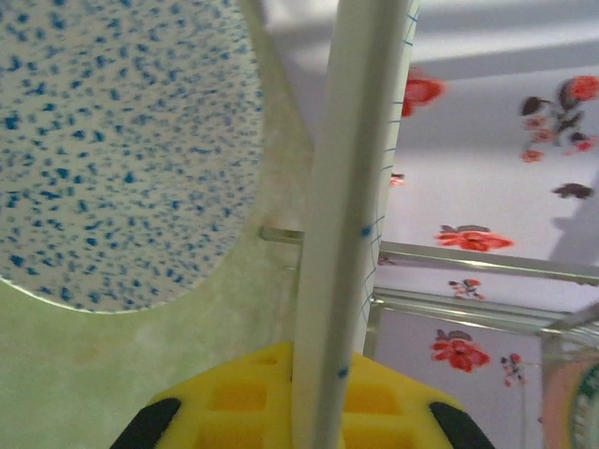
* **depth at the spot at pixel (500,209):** 0.525 m
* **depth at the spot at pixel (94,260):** 0.202 m
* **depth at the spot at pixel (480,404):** 0.742 m
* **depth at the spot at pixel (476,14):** 0.311 m
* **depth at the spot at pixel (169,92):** 0.241 m
